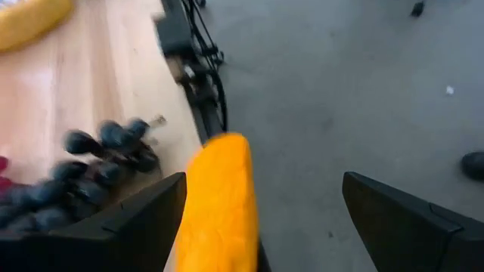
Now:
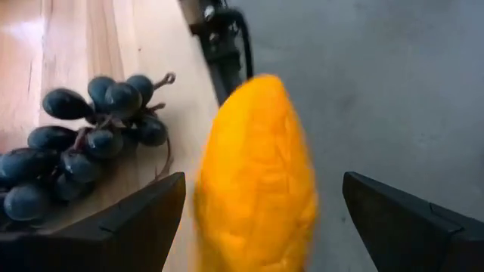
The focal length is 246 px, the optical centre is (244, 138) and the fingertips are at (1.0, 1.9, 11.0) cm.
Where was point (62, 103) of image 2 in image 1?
[80, 144]
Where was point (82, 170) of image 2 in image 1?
[95, 194]
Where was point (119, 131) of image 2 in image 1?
[121, 163]
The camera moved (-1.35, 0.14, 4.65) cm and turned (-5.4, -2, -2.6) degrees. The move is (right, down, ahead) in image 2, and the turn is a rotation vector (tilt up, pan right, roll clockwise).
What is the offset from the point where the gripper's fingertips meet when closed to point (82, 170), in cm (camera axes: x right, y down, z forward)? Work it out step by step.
Match in image 1: (95, 194)
Lens distortion: small
With the camera's turn undone = (95, 194) rotated by (5.4, 2, 2.6) degrees = (107, 163)
Shift in x = 107 - 82 = 25 px
Pixels from centre = 107 - 244 = -137 px
Depth = (focal length · move right - pixels from centre · move ahead) / shift = (246 · (-1.35) - (-137) · 4.65) / 25 = (-332.1 - (-637.05)) / 25 = 304.95 / 25 = 12.2 cm
Right of the camera = (x - centre x) · depth / focal length = (82 - 244) · 12.2 / 246 = -8.0 cm
Down from the camera = (y - centre y) · depth / focal length = (170 - 138) · 12.2 / 246 = 1.6 cm
From the fingertips = (right, down, depth) - fingertips = (-8.0, 1.6, 12.2) - (1.0, 1.9, 11.0) = (-9.0, -0.3, 1.2) cm
Between the fingers? no
